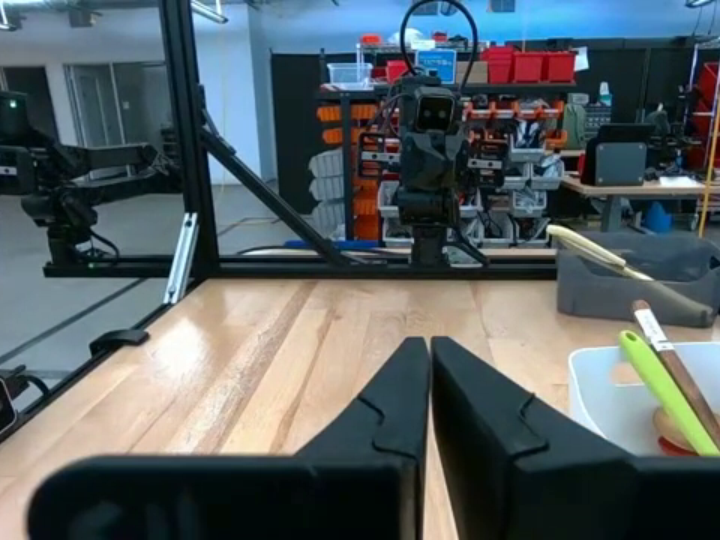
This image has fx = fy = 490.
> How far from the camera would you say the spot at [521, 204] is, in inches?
86.5 inches.
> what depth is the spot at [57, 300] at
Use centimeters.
313.3 centimeters.
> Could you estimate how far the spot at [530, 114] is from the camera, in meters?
2.080 meters.
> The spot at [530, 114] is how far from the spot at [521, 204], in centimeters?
39.1 centimeters.
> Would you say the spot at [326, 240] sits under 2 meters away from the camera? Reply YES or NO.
YES.
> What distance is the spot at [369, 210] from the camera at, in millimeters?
2703 millimeters.
